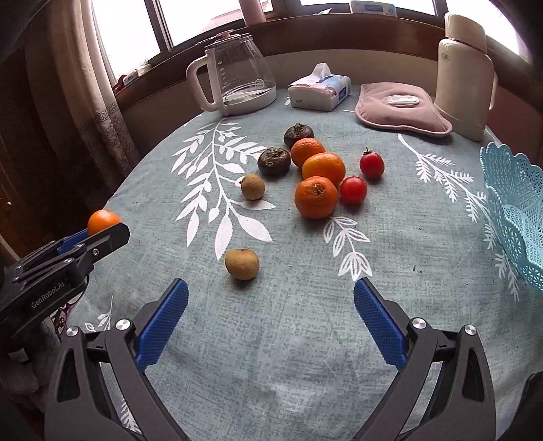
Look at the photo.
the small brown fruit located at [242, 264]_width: 27 millimetres
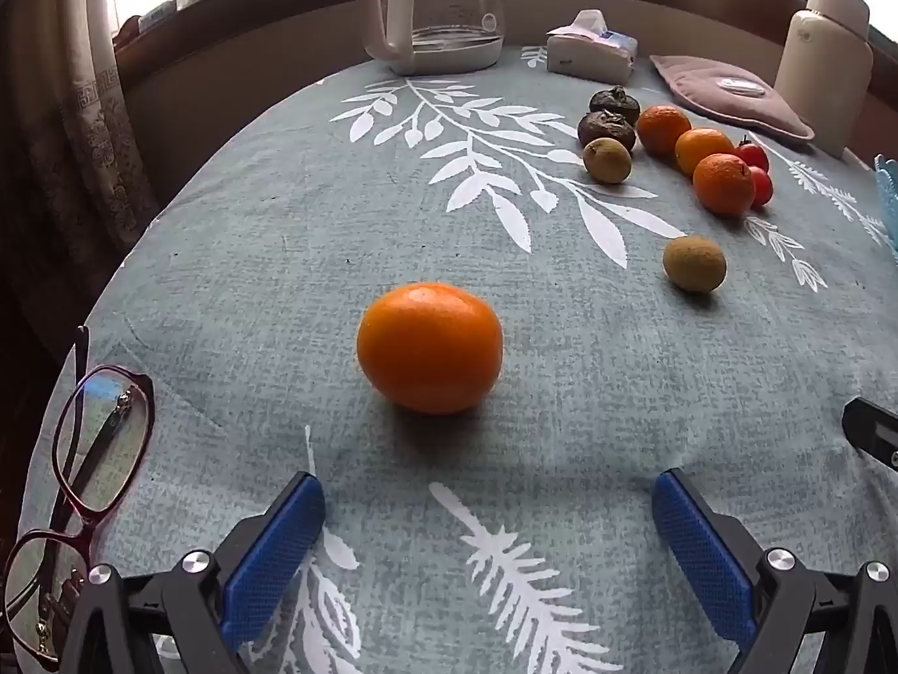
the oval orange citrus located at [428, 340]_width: 40 millimetres
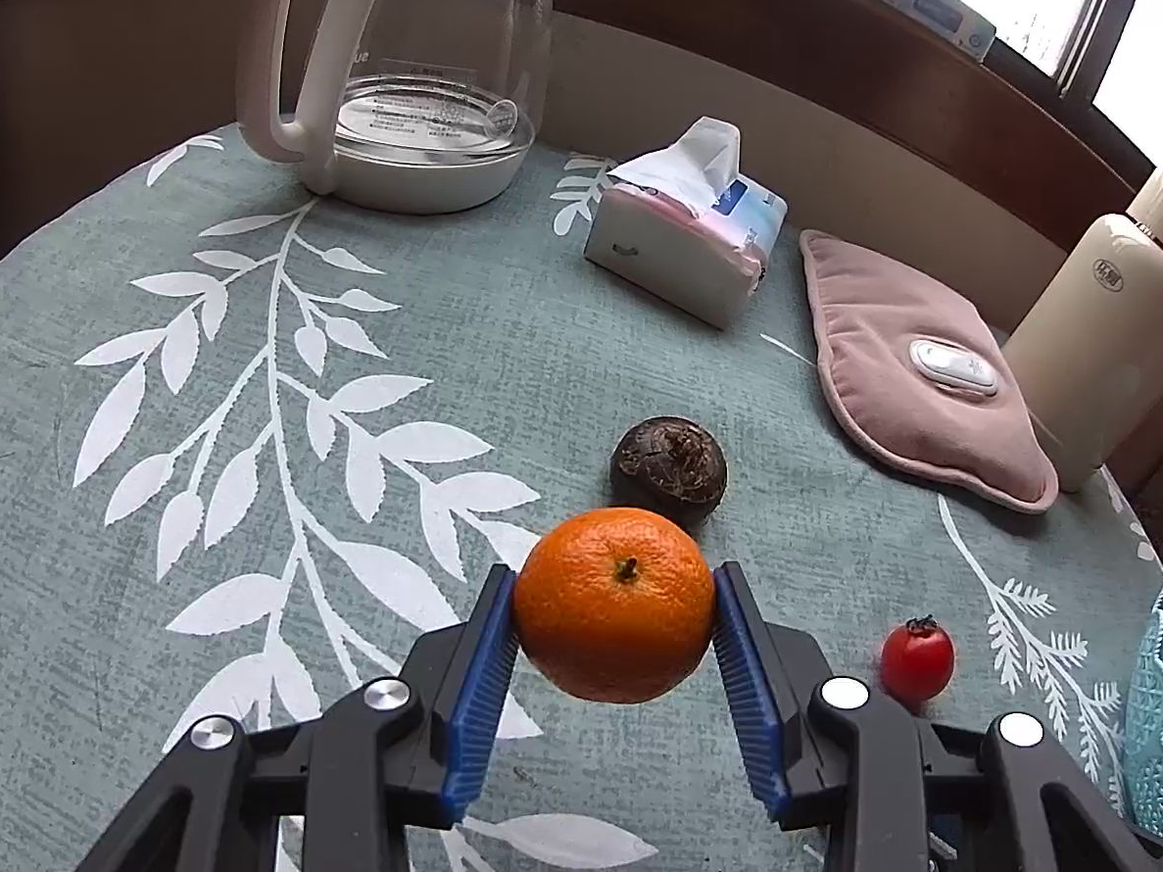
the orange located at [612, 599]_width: 37 millimetres
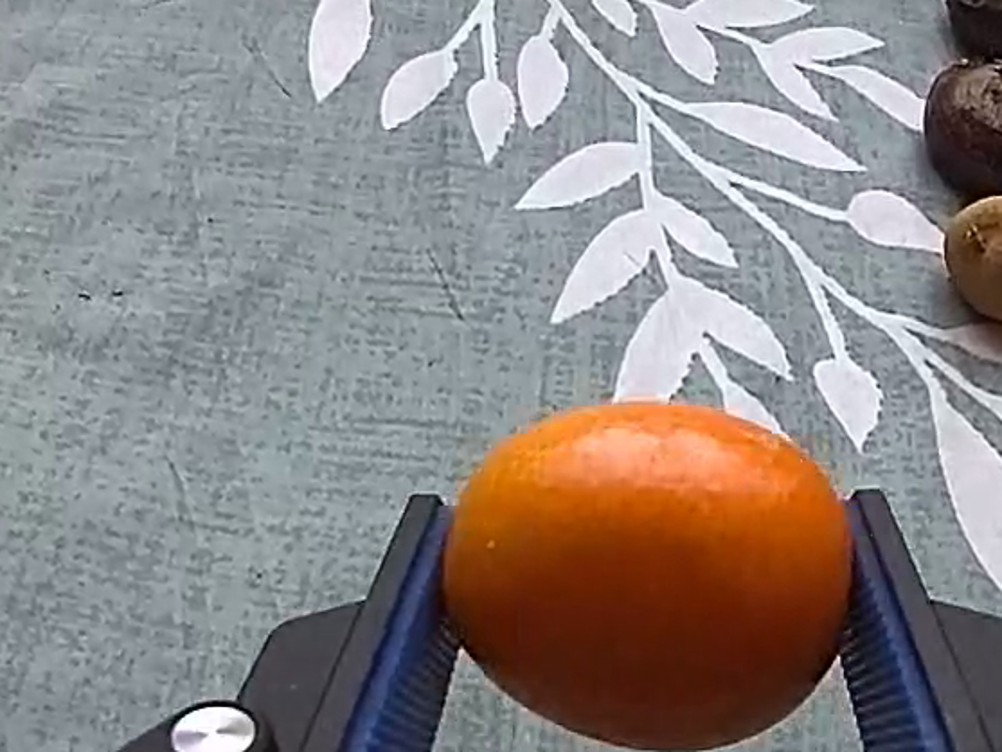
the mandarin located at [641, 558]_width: 39 millimetres
